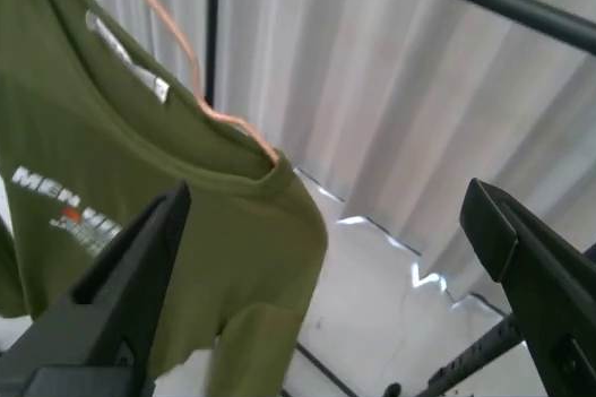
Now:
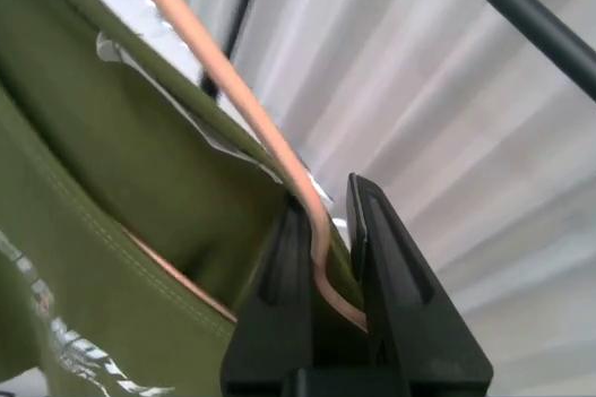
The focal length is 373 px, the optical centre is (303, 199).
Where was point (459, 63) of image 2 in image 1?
[416, 41]
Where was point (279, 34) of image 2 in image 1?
[257, 67]
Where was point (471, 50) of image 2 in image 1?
[421, 26]
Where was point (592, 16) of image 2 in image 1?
out of view
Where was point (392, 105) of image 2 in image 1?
[371, 96]
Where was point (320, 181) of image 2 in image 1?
[328, 185]
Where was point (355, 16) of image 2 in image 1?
[316, 31]
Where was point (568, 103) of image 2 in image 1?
[518, 43]
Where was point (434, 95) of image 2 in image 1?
[404, 75]
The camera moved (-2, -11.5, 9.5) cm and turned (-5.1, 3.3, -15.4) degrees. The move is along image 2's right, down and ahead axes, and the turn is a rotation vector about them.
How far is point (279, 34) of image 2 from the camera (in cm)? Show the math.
Same point in image 1: (257, 67)
Lens distortion: small
Corrected for the turn = (257, 67) rotated by (5.1, -3.3, 15.4) degrees = (276, 17)
Disparity in y = 17 - 34 = -17 px
Pixels from centre = 17 - 199 = -182 px
Depth = (focal length · move down - pixels from centre · move ahead) / disparity = (373 · (-11.5) - (-182) · 9.5) / (-17) = (-4289.5 - (-1729)) / (-17) = -2560.5 / (-17) = 150.6 cm
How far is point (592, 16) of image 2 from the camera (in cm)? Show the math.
Same point in image 1: out of view, so can't triangulate
Depth ≈ 81.2 cm
